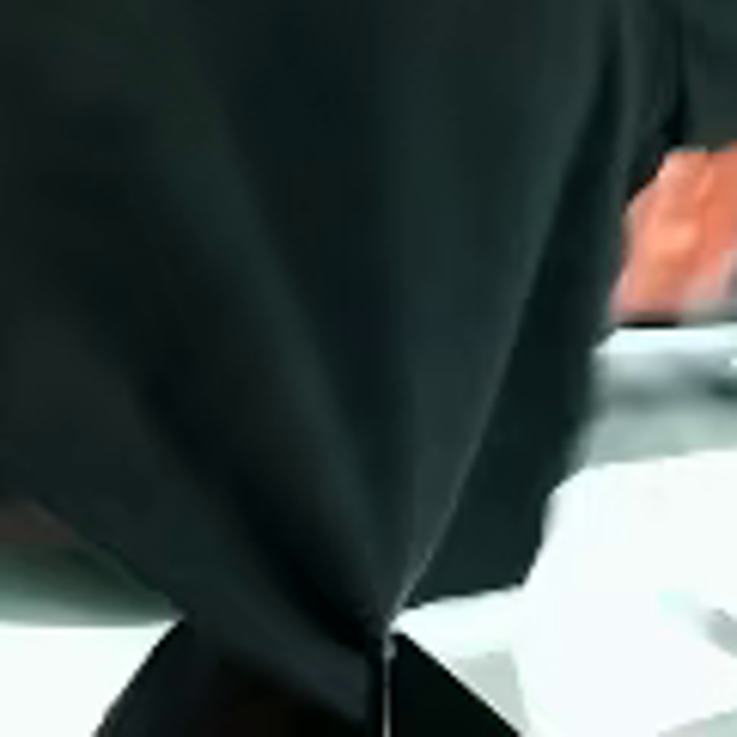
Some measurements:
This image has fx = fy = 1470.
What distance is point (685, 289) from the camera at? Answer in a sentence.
I'd say 34.9cm.
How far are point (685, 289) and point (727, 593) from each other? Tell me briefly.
~8.6cm
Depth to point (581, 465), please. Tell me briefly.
Depth: 33.4cm.
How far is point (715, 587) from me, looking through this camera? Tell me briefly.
Somewhere near 37.8cm.
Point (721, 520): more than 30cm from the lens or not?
yes
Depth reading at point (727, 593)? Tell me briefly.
Depth: 38.1cm.
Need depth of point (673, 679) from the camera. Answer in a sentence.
I'd estimate 38.1cm.
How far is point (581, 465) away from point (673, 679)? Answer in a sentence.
It comes to 8.2cm.
